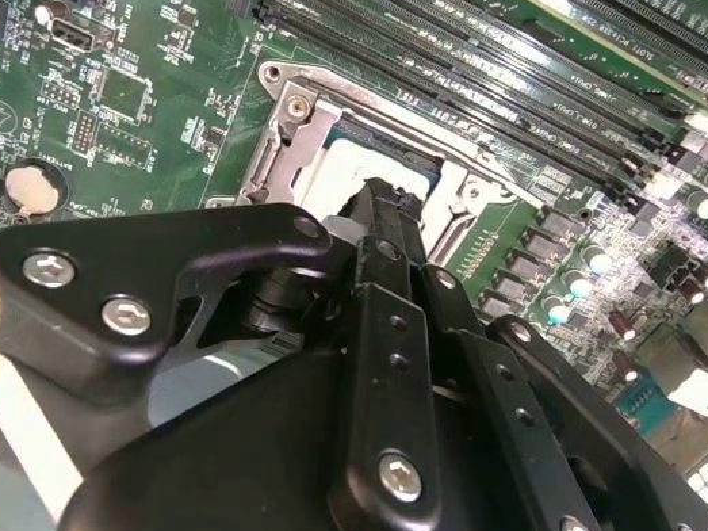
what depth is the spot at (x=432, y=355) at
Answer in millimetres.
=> 107 millimetres
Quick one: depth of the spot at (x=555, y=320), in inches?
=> 8.5 inches
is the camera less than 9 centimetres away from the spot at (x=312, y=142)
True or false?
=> false
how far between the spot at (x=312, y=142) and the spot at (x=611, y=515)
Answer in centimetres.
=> 13.8 centimetres
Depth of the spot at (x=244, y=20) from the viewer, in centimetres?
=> 17.2 centimetres
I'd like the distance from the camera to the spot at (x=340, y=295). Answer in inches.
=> 4.4 inches
